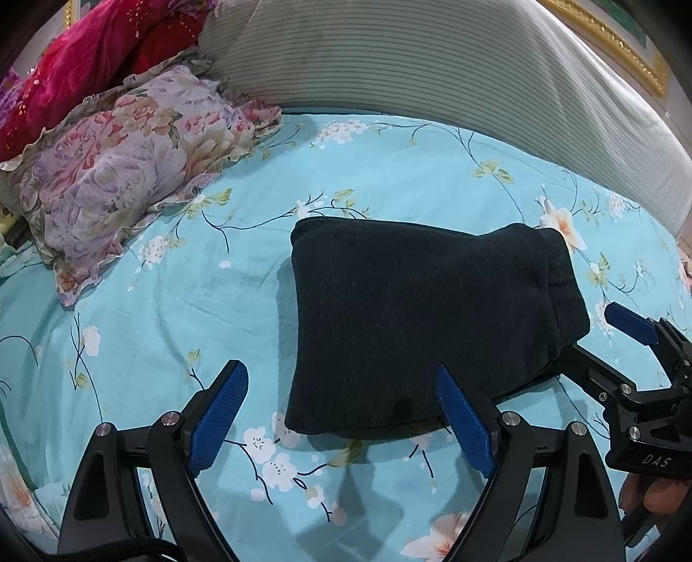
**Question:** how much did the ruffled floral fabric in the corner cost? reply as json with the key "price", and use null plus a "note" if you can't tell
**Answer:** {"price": null, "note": "can't tell the price from a photo"}

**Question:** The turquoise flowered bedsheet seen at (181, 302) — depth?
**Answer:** 0.231 metres

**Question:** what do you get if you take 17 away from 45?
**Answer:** 28

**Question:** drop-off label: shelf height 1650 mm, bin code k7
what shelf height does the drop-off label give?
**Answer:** the label gives a shelf height of 1650 mm.

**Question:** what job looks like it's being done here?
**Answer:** folding a garment

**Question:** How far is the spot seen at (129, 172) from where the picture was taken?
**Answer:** 0.248 metres

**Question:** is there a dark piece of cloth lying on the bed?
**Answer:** yes, there is

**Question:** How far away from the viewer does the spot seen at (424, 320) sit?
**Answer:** 0.172 metres

